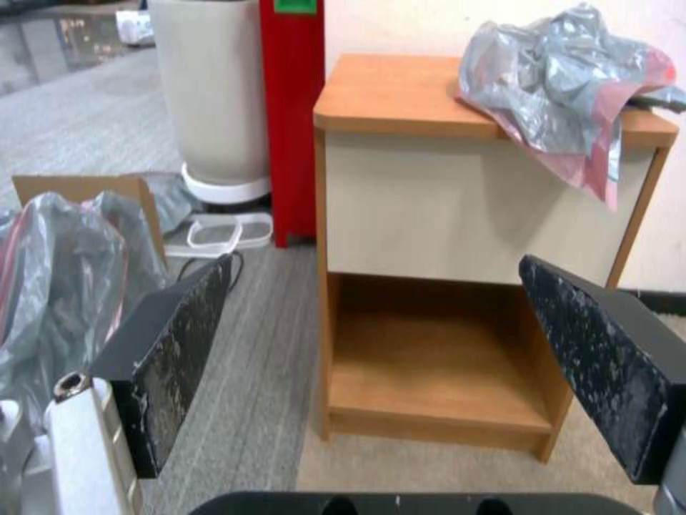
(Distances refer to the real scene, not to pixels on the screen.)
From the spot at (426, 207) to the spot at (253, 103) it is 74.2 centimeters.
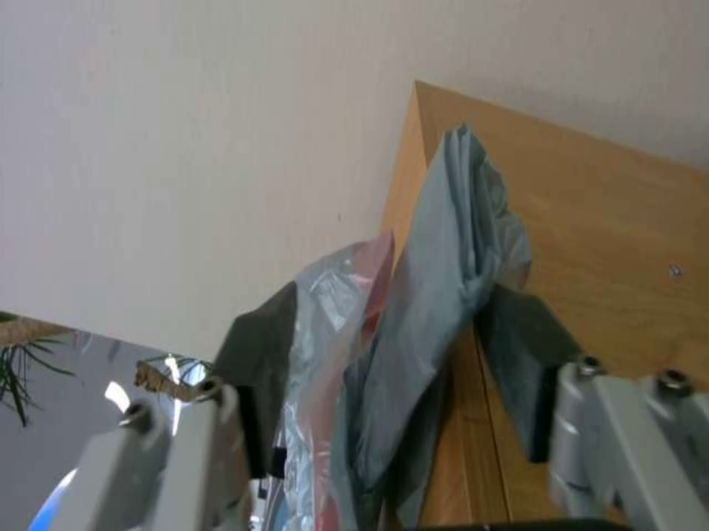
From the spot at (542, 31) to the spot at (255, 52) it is 26.9 centimeters.
